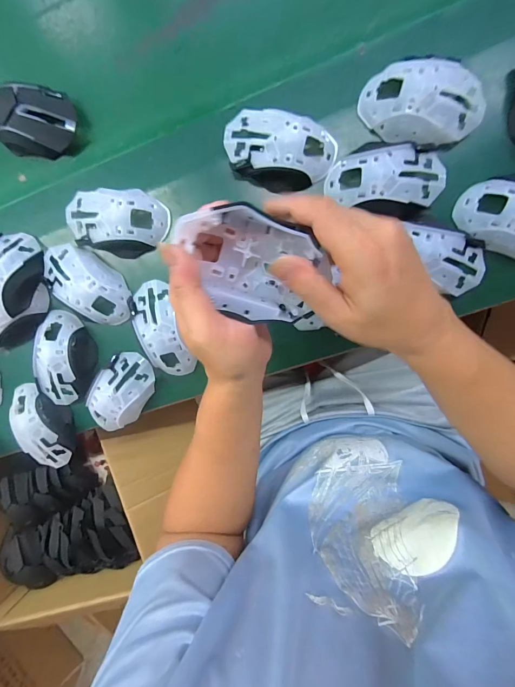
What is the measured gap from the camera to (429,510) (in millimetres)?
275

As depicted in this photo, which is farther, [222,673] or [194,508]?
[194,508]

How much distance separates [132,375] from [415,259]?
0.327 m

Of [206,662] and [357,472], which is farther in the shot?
[357,472]

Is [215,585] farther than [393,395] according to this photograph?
No

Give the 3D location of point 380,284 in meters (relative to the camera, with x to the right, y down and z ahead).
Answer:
(0.081, -0.038, 0.213)

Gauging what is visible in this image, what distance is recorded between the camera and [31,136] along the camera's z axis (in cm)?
36.9

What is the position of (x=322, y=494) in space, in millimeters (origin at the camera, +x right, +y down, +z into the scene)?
(70, 162, 351)

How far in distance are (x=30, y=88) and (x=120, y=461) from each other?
50.7 cm

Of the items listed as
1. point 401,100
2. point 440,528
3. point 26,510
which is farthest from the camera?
point 26,510

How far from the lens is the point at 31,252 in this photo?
15.44 inches

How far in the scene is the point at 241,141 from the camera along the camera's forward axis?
13.56 inches

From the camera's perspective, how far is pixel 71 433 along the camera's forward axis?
1.429 feet

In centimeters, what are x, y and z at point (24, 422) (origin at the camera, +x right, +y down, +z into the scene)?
(-29.5, 10.0, 41.1)

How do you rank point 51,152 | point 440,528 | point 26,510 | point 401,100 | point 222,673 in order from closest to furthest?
point 222,673, point 440,528, point 401,100, point 51,152, point 26,510

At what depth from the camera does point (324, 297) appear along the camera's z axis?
0.751ft

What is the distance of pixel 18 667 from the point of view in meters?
1.124

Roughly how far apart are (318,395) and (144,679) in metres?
0.357

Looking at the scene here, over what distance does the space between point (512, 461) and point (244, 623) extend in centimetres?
26.7

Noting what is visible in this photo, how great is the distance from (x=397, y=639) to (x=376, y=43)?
0.528m

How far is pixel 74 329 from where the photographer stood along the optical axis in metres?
0.403

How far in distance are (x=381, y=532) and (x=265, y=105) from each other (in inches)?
17.74

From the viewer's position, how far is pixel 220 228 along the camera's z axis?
236 millimetres
